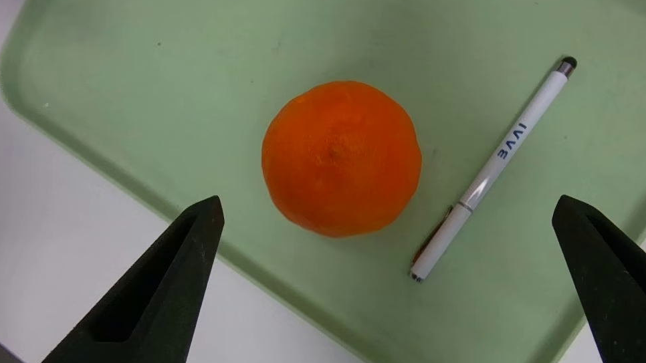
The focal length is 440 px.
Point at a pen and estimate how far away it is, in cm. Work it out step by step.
Pixel: (489, 174)
Endpoints: (412, 277), (570, 57)
Size in pixels = √((570 − 412)² + (277 − 57)²) = 271 px
Physical size ≈ 13.8 cm
Distance = focal length × physical size / size in pixels = 440 × 13.8 / 271 = 22.4 cm
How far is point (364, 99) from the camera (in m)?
0.17
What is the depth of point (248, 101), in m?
0.26
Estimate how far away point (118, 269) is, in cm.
27.5
